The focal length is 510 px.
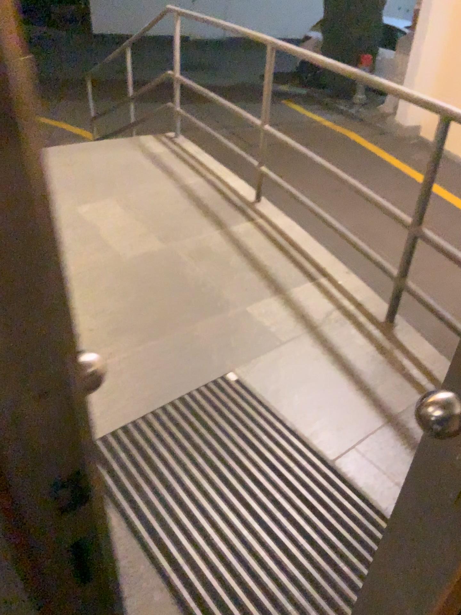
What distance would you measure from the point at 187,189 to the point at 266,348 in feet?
5.47

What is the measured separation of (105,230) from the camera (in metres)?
2.92

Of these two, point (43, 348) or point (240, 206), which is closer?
point (43, 348)

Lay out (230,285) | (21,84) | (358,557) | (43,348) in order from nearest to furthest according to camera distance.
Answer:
(21,84), (43,348), (358,557), (230,285)

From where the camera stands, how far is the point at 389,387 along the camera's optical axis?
1987mm

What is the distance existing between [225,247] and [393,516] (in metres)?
2.19

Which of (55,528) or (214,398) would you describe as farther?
(214,398)

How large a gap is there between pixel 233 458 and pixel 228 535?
0.87 feet

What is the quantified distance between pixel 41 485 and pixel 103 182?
10.9ft

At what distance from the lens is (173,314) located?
90.7 inches

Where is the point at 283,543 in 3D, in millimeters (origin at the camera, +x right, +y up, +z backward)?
(152, -683, -1454)

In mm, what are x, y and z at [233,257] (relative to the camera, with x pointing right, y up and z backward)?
(18, 234, -2748)

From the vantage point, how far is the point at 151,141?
4.19 meters

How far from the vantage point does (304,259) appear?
275cm

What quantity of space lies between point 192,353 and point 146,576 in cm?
91

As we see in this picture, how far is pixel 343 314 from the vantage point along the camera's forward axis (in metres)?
2.35

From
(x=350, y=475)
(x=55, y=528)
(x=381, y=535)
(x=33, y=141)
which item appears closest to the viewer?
(x=33, y=141)

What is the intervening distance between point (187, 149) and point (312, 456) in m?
2.96

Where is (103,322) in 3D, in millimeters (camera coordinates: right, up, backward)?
(-543, -90, -2215)

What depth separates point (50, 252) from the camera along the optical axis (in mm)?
290

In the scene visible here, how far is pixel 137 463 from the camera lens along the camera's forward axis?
1.64 m

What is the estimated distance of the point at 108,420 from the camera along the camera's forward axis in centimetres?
181

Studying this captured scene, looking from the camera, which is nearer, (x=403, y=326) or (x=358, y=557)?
(x=358, y=557)
